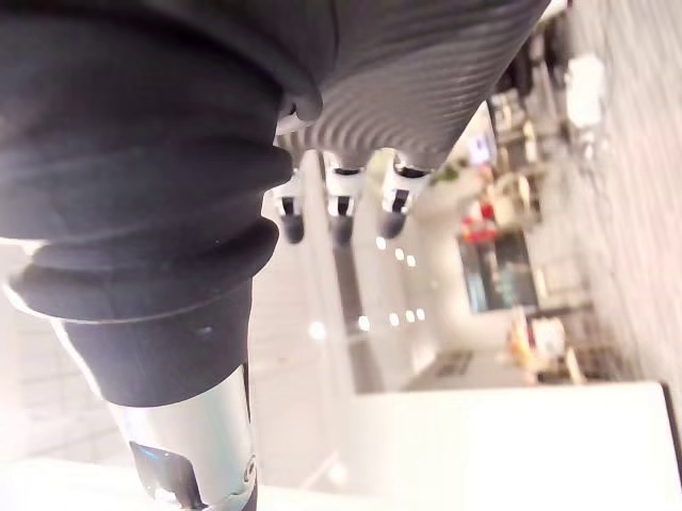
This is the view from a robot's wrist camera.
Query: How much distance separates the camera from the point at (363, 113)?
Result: roughly 7.8 centimeters
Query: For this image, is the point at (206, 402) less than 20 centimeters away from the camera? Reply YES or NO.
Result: YES
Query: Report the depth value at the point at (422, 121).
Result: roughly 8.3 centimeters
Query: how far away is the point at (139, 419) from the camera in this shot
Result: roughly 6.2 centimeters
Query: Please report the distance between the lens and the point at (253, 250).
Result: roughly 6.3 centimeters
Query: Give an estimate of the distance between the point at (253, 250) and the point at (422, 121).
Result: roughly 5.5 centimeters
